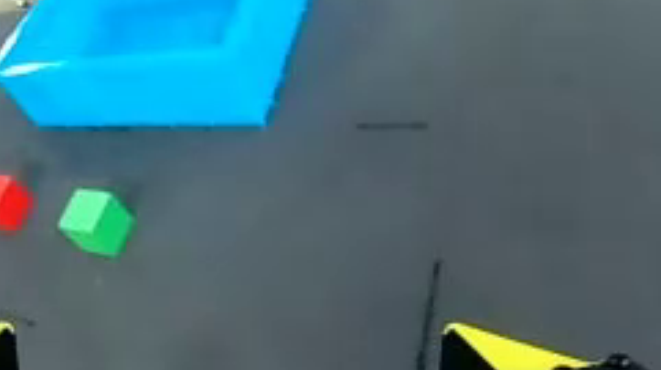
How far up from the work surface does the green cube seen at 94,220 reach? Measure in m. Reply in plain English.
I'd say 0.027 metres.

